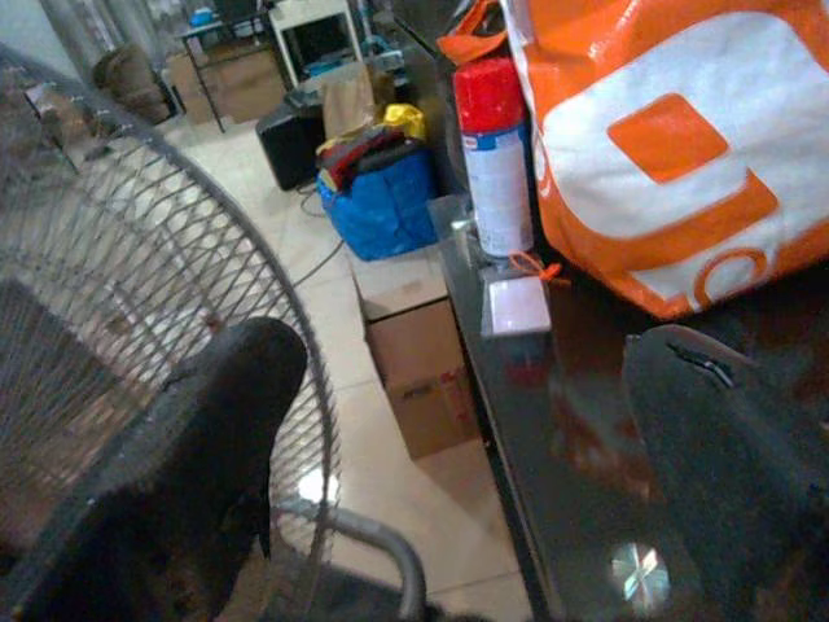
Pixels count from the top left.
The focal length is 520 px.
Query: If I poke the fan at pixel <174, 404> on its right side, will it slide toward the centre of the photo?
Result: no
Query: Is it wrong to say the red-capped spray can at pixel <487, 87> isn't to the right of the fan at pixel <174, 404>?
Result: yes
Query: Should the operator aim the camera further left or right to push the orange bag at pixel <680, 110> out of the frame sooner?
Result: left
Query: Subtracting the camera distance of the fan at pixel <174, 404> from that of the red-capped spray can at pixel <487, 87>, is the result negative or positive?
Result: positive
